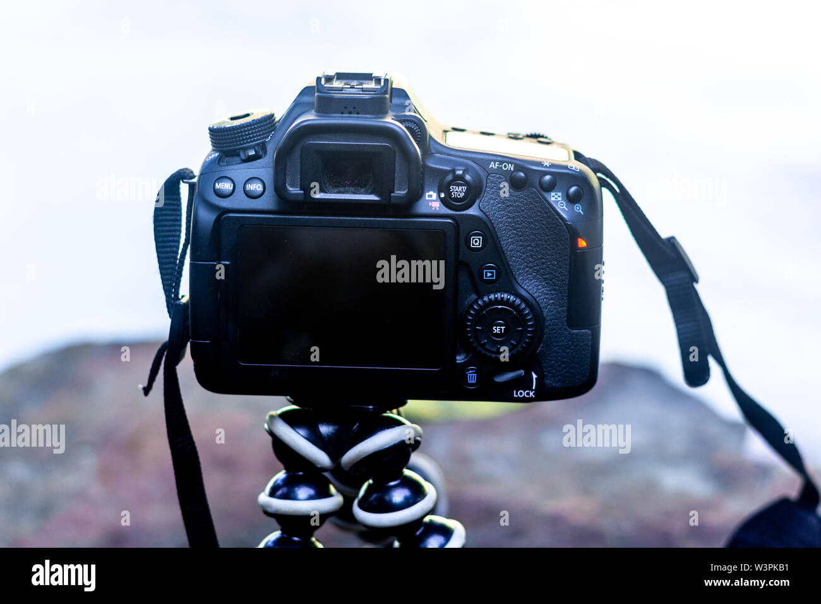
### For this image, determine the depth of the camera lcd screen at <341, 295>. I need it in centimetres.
Depth: 37.1 cm.

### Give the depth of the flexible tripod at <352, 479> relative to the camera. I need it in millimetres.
The depth is 421 mm.

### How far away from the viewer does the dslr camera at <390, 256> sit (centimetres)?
About 36.8 cm from the camera.

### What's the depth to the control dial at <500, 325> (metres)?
0.376 m, roughly.

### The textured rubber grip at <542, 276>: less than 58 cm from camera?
Yes.

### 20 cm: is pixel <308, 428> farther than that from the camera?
Yes.

